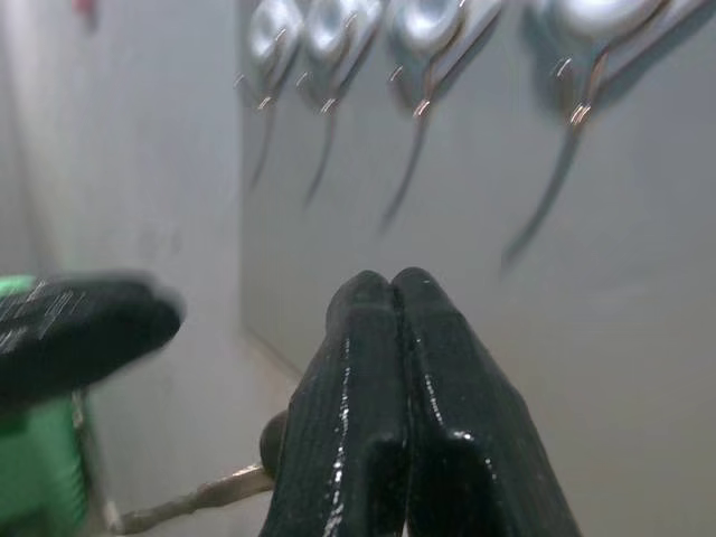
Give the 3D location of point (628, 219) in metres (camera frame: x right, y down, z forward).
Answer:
(0.071, -0.011, 0.120)

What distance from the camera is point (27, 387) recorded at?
0.346 ft

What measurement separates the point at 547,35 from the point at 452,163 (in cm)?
4.8

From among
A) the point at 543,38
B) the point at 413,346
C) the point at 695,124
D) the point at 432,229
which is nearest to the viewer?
the point at 413,346

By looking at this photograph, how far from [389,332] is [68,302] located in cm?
8.7

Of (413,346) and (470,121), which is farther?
(470,121)

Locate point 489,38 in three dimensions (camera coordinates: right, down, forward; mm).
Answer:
(41, -70, 143)

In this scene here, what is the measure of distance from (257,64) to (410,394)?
0.235 m

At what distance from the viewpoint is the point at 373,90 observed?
18.5cm

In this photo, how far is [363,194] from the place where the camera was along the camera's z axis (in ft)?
0.652

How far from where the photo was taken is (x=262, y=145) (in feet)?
0.857

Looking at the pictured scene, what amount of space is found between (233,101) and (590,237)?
0.230 metres

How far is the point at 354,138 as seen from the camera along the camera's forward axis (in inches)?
7.80

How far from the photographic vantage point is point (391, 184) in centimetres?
18.5

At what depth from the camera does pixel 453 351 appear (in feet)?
0.218

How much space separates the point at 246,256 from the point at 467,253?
0.585ft

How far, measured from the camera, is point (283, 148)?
9.60 inches

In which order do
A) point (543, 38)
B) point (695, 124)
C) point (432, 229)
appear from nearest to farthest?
point (695, 124) → point (543, 38) → point (432, 229)

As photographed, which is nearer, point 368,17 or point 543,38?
point 543,38

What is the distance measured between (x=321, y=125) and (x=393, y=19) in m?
0.059

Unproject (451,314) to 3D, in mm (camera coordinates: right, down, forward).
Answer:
(15, 9, 75)

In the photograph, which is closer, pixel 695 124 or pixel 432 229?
pixel 695 124

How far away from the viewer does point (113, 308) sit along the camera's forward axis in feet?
0.370
